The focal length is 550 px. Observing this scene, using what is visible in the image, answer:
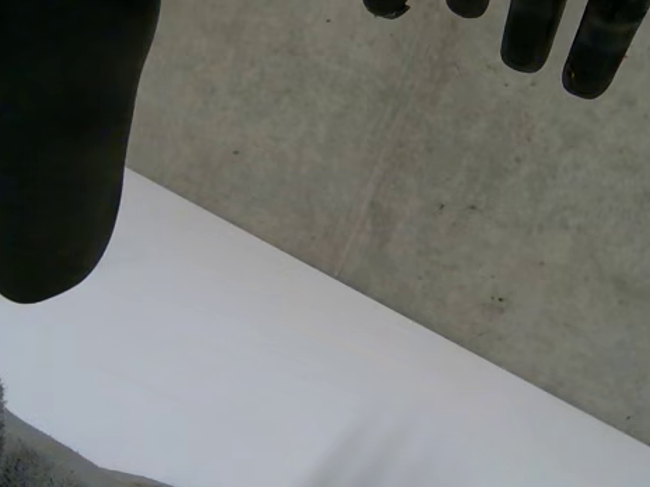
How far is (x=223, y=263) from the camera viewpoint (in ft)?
2.268

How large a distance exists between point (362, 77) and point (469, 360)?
0.383m

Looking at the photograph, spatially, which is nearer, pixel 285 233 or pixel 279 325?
pixel 279 325

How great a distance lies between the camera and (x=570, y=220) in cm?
62.2

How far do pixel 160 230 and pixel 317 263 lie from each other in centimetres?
21.2

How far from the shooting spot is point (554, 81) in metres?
0.606

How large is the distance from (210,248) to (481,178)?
1.156 ft

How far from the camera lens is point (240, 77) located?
78.6 centimetres

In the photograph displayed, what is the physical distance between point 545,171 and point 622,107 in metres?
0.108

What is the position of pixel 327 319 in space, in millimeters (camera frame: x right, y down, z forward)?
(3, 87, 645)

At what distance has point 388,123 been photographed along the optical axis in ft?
2.297

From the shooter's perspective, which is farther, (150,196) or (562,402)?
(150,196)

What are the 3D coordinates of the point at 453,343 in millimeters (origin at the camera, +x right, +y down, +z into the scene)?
(164, 127, 703)

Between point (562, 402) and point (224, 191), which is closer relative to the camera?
point (562, 402)

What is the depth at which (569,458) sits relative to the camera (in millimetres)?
544

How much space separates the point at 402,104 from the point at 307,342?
32.0 centimetres

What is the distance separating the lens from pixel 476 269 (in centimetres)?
67.9

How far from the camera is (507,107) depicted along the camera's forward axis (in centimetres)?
63.2

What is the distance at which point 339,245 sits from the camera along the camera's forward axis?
0.757m

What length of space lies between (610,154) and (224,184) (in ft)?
1.709

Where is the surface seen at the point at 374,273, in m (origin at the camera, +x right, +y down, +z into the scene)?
(0.067, 0.040, 0.741)
